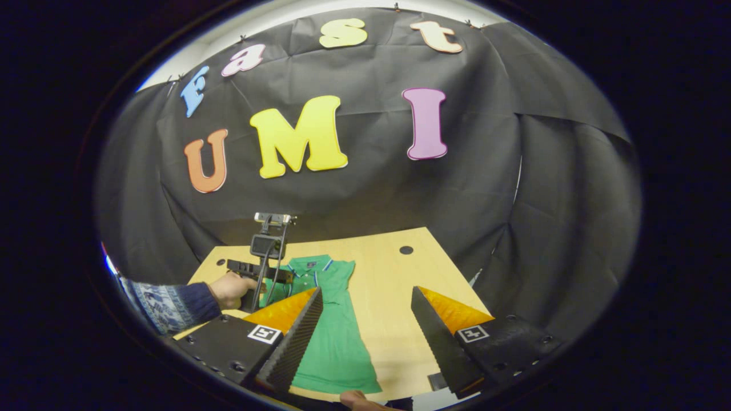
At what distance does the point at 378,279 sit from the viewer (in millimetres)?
558

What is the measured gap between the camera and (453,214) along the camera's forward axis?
0.749m

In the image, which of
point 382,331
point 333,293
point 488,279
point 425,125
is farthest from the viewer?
point 488,279

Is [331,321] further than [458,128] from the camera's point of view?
No

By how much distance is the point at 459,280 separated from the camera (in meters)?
0.502

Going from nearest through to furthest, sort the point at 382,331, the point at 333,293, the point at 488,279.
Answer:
the point at 382,331 < the point at 333,293 < the point at 488,279

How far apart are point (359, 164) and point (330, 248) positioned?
0.402 m

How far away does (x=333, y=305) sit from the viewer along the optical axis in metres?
0.451

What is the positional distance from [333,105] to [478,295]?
1.322 metres

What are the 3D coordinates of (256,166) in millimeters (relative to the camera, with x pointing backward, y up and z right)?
(-605, 196, -433)

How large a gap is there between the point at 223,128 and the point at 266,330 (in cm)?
84.7

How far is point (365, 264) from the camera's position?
2.099ft

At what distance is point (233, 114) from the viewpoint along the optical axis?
49.9cm

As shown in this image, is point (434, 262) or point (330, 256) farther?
point (330, 256)

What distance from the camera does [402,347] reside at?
1.004 ft

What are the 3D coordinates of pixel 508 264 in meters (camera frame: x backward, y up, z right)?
(-0.669, -0.307, 0.705)

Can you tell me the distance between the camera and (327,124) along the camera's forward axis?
0.564 meters

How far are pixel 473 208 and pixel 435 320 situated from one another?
30.01 inches

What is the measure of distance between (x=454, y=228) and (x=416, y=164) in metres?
0.385

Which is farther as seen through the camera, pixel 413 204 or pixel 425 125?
pixel 413 204

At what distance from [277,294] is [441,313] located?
55.9cm

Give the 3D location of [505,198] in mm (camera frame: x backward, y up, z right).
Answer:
(-660, 62, 635)

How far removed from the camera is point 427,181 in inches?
27.10
